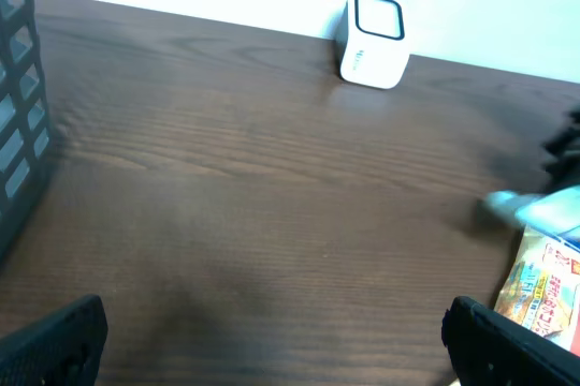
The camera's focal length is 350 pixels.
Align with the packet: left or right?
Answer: right
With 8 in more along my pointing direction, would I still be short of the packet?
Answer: no
